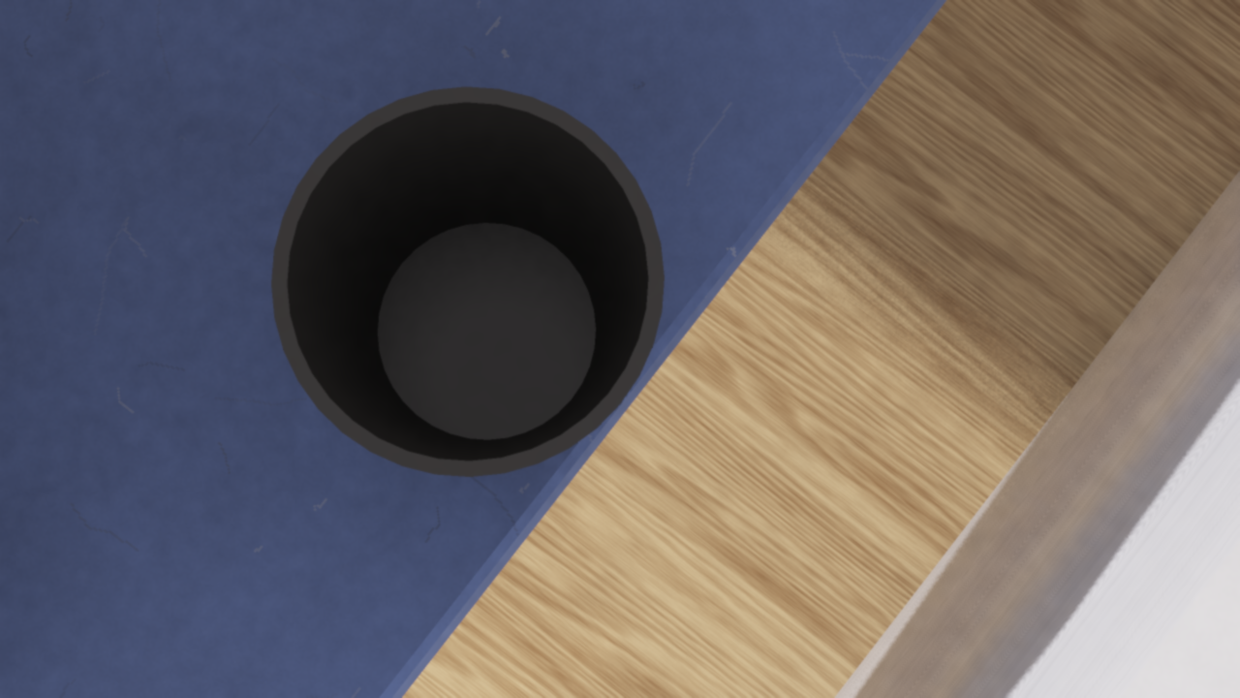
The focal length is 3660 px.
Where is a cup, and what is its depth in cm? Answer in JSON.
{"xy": [467, 281], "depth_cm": 77.1}
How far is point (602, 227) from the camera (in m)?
0.725
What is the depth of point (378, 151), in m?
0.704
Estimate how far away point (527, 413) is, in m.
0.767
